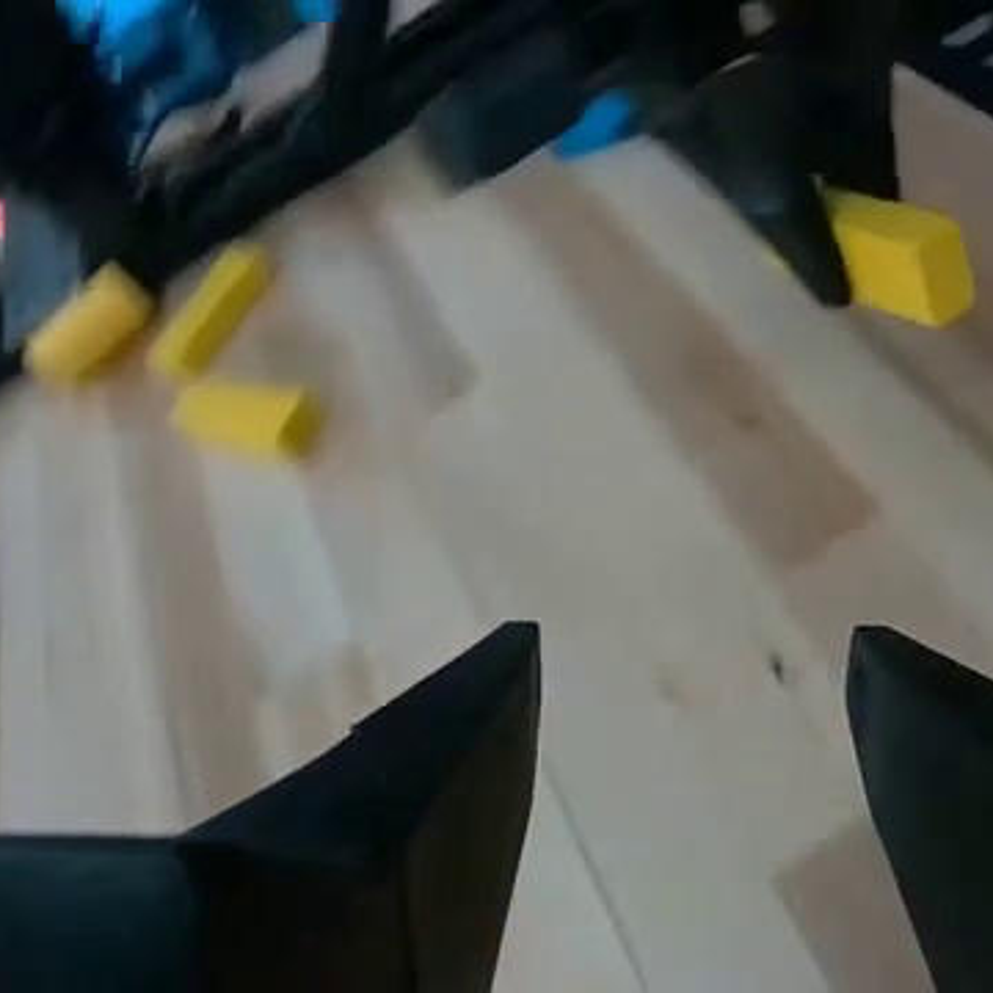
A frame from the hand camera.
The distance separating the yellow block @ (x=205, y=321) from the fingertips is 41.2 cm.
